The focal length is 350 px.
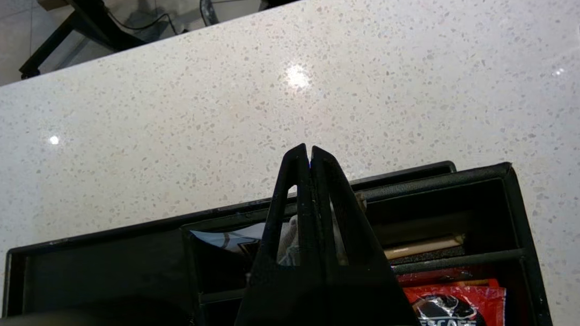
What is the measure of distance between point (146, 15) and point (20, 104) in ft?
4.37

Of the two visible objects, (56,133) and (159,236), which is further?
(56,133)

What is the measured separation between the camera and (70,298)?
0.896ft

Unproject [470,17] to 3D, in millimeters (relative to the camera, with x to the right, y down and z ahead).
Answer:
(155, -124, 307)

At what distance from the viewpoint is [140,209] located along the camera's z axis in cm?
29.4

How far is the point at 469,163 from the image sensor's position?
0.882 ft

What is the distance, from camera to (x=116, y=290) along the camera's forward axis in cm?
27.0

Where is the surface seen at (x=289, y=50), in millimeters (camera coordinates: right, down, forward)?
(-1, -103, 324)

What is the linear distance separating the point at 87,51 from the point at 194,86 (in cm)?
146.7

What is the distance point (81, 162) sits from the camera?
318 millimetres

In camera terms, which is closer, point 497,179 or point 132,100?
point 497,179

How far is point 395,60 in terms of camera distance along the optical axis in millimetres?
305

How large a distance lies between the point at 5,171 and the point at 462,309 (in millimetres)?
400

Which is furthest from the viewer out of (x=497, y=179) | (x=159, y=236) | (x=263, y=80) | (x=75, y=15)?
(x=75, y=15)

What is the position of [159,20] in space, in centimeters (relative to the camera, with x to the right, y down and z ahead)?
(-55.4, -60.5, 148.4)

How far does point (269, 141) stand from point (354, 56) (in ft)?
0.35

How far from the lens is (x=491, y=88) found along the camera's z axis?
0.28 m

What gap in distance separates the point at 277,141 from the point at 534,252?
0.19 meters

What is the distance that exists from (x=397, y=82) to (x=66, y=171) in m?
0.31

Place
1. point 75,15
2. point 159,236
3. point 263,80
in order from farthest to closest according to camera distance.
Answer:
point 75,15 → point 263,80 → point 159,236

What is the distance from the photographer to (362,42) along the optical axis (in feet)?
1.03

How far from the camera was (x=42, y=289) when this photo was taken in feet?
0.91

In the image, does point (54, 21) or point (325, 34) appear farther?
point (54, 21)
